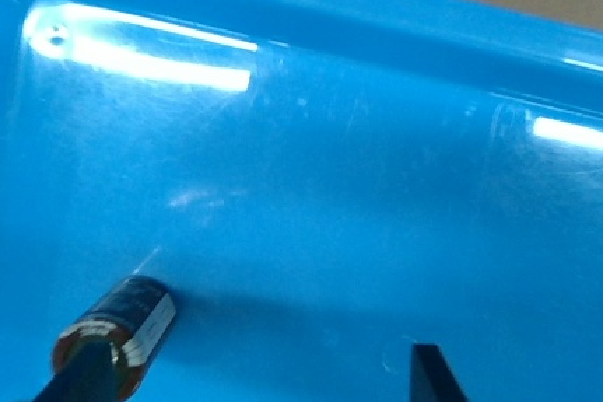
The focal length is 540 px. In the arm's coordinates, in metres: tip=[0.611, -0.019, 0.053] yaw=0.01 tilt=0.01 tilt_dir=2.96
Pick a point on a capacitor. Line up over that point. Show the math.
Capacitor: at (129, 322)
Where the gripper would land: (270, 317)
Offset right in the picture ≈ -0.044 m
Offset up in the picture ≈ 0.012 m
Picture right, in the arm's axes = (cos(yaw), sin(yaw)) = (cos(0.01), sin(0.01)) = (1.000, 0.010)
Picture up, in the arm's axes = (-sin(yaw), cos(yaw)) = (-0.010, 1.000)
Move = offset right × picture right + offset up × picture up = -0.044 × (1.000, 0.010) + 0.012 × (-0.010, 1.000) = (-0.044, 0.012) m
Target = tip + move = (0.611, -0.019) + (-0.044, 0.012) = (0.567, -0.007) m
Distance to move = √((-0.044)² + 0.012²) = 0.046 m
Lined up before moving (within 0.02 m)? 0.046 ≥ 0.02, so no
